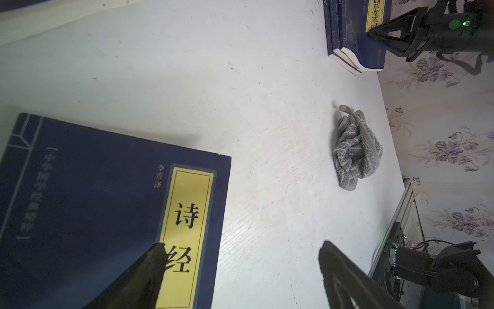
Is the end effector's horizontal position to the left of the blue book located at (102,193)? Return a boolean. False
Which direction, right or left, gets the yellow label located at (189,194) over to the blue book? Left.
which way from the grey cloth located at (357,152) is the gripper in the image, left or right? Left.
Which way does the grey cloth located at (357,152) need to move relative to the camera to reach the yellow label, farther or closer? Closer.
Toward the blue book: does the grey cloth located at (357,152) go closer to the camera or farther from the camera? Closer.
